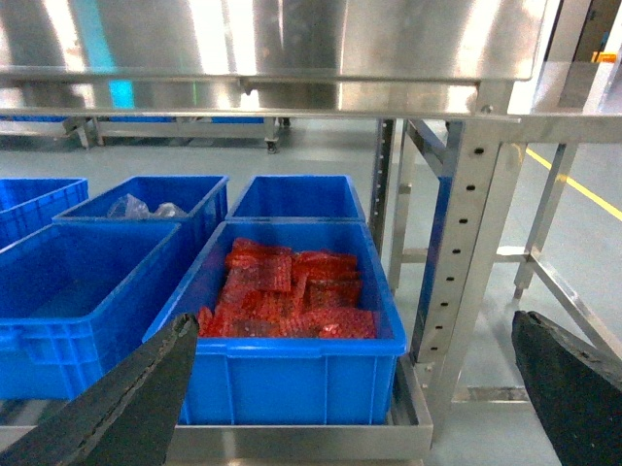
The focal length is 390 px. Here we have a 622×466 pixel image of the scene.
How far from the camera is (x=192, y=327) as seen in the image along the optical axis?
0.097m

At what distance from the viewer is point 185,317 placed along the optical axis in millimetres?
95

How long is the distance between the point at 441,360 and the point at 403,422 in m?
0.133

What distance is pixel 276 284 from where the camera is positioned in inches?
31.78

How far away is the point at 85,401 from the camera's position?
69mm

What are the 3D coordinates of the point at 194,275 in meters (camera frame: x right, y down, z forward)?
(-0.216, 0.061, 0.691)

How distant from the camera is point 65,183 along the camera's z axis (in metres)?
1.392

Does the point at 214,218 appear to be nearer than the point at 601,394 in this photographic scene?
No

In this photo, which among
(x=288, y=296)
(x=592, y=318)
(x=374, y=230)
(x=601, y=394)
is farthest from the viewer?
(x=374, y=230)

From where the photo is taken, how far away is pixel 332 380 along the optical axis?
54.7cm

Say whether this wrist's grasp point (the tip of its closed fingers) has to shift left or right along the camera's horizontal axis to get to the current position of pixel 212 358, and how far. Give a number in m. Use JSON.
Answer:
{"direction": "left", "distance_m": 0.150}

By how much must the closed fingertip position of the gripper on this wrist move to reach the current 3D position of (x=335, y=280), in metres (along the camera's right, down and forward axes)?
(0.032, 0.063, 0.761)

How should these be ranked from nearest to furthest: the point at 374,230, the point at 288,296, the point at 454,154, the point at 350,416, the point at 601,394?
the point at 601,394 → the point at 454,154 → the point at 350,416 → the point at 288,296 → the point at 374,230

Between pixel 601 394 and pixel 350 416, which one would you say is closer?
pixel 601 394

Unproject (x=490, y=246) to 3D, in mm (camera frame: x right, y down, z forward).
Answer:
(266, 8, 598)

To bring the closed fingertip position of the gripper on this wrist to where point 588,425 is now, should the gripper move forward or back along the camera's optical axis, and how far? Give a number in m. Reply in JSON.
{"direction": "back", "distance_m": 0.024}

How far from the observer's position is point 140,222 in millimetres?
947

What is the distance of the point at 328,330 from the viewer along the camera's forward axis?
65.3 cm

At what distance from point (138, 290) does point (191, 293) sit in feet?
0.383

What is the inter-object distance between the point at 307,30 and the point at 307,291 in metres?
0.572

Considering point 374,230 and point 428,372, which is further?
point 374,230

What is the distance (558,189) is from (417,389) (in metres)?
0.887

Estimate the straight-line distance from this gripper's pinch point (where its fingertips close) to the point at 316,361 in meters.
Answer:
0.453

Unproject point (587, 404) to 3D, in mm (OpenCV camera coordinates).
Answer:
(54, 33, 77)

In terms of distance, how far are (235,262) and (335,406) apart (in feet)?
1.395

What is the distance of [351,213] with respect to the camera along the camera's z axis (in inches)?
45.66
